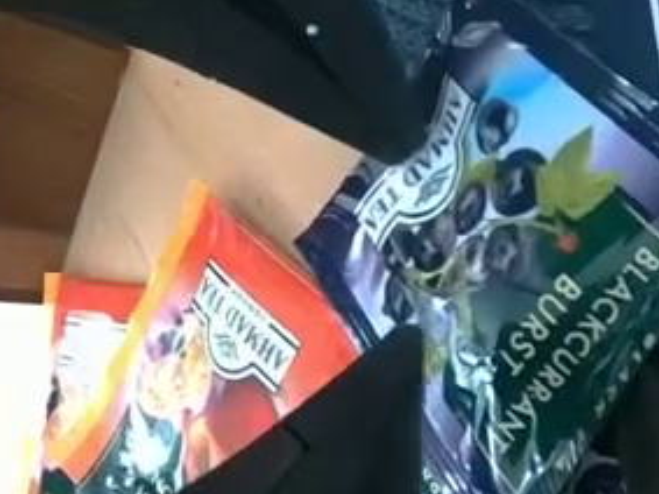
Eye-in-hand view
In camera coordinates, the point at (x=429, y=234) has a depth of 13 cm.
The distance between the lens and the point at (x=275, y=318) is 15 cm.
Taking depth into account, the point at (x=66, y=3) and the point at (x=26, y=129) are 11 cm apart.
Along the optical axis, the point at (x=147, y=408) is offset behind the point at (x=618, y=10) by 7 cm.
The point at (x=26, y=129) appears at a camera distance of 21 cm.
